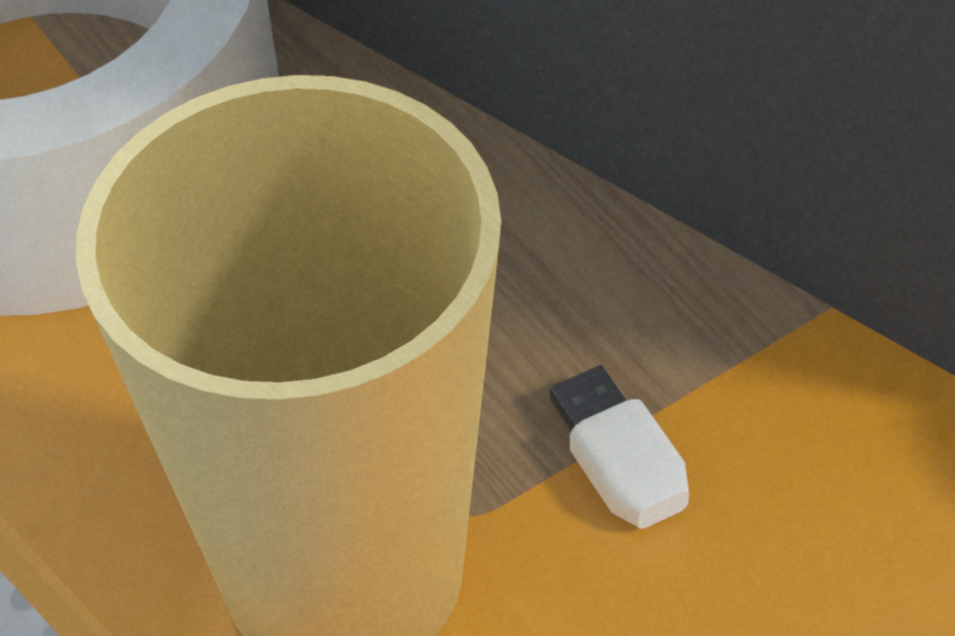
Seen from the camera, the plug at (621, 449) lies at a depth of 41 cm.
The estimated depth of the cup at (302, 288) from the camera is 38 cm.
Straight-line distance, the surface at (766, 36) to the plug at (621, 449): 8 cm.
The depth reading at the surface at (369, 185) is 36 cm.
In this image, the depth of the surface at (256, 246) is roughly 37 cm.
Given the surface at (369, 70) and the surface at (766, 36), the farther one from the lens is the surface at (369, 70).
